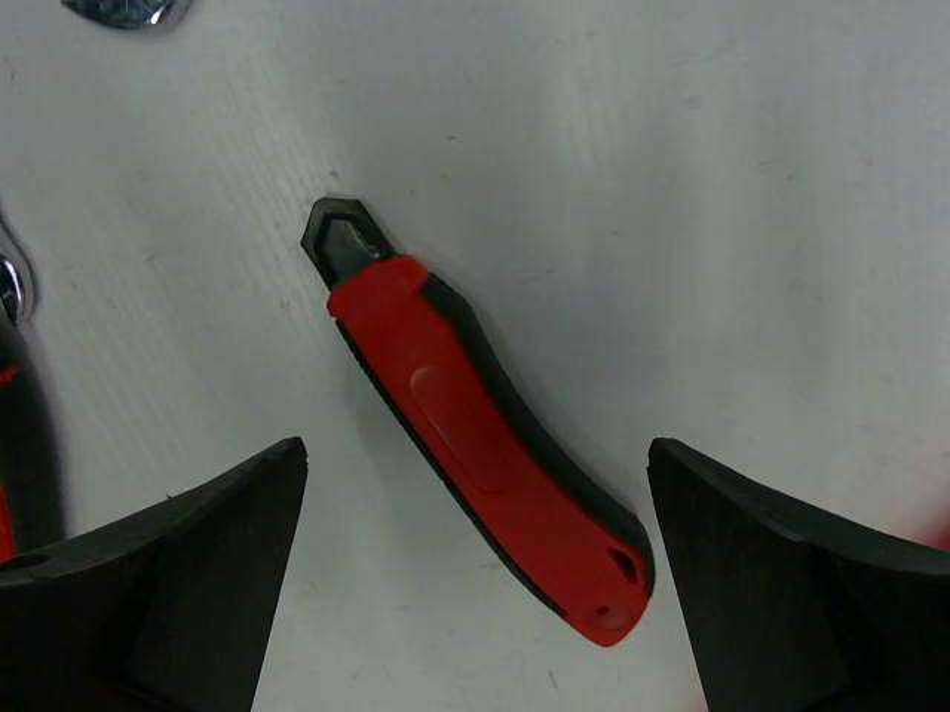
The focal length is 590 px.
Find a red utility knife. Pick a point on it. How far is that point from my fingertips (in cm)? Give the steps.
Where the fingertips would meet: at (474, 451), depth ≈ 14.9 cm
Red utility knife: at (561, 534), depth ≈ 16.7 cm
Ahead = object depth − fingertip depth = 16.7 − 14.9 = 1.8 cm
Right of the fingertips ≈ 2.5 cm
Down from the fingertips ≈ 2.7 cm
Straight-line distance = √(ahead² + right² + down²) = √(1.8² + 2.5² + 2.7²) = 4.1 cm
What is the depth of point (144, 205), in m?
0.15
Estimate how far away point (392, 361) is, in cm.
14.7
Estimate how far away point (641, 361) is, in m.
0.17
